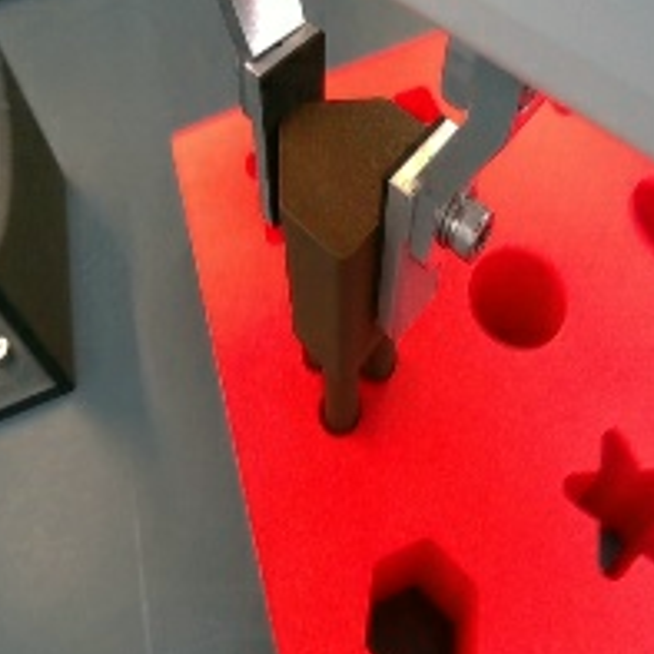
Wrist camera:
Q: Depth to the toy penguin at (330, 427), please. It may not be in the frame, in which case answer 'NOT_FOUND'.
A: NOT_FOUND
Q: Where in the image do you see the red block, and how far from the camera (in centimetres)? It may not be in the frame, in which case answer 'NOT_FOUND'.
A: (532, 466), 16.4 centimeters
